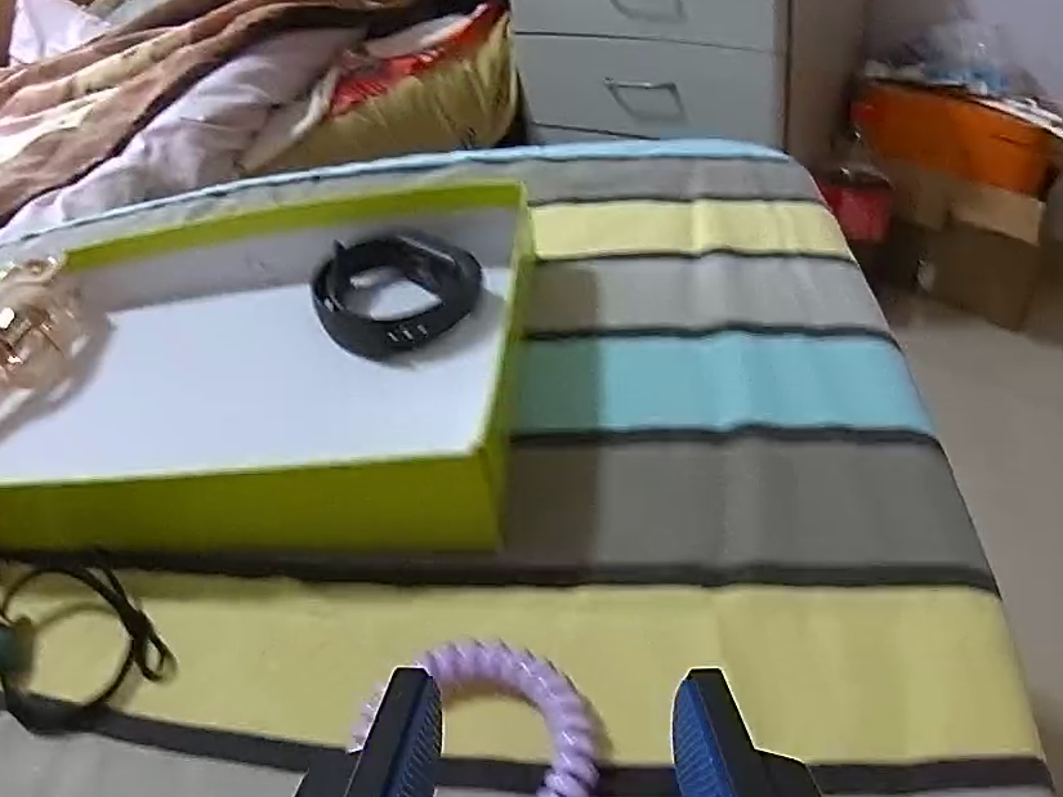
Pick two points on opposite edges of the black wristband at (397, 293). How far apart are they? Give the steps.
True size ≈ 5.7 cm
Edges: (315, 311), (480, 276)
Apparent size = √((480 - 315)² + (311 - 276)²) = 169 px
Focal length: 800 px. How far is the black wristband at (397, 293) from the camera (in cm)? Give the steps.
Depth = focal length · true size / apparent size = 800 · 5.7 / 169 = 27.0 cm
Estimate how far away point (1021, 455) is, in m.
0.88
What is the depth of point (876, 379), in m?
0.23
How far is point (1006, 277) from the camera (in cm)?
98.5
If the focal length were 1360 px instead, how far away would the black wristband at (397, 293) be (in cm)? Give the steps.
Depth = focal length · true size / apparent size = 1360 · 5.7 / 169 = 45.9 cm
